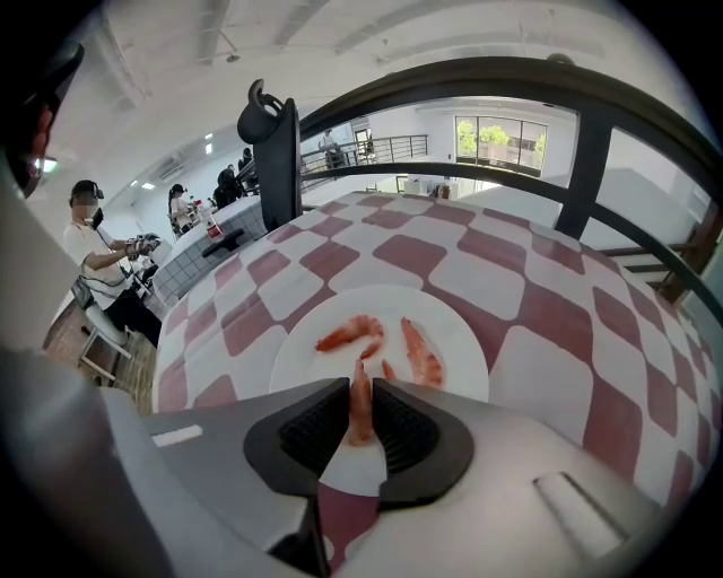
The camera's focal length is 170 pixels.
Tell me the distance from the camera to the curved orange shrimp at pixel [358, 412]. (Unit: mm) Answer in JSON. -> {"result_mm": 98}
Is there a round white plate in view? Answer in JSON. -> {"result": true}
